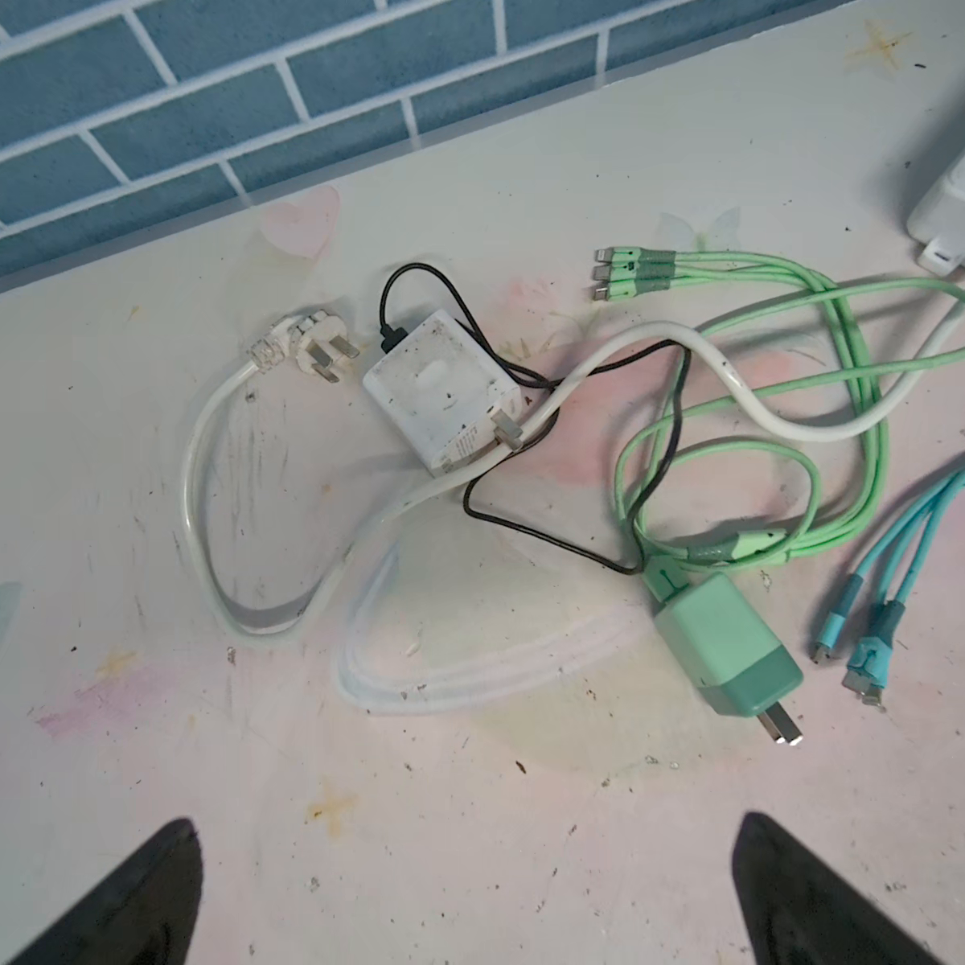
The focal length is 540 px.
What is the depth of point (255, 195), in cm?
36.7
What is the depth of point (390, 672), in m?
0.257
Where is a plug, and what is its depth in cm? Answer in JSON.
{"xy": [727, 644], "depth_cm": 20.0}
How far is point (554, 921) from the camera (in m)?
0.220
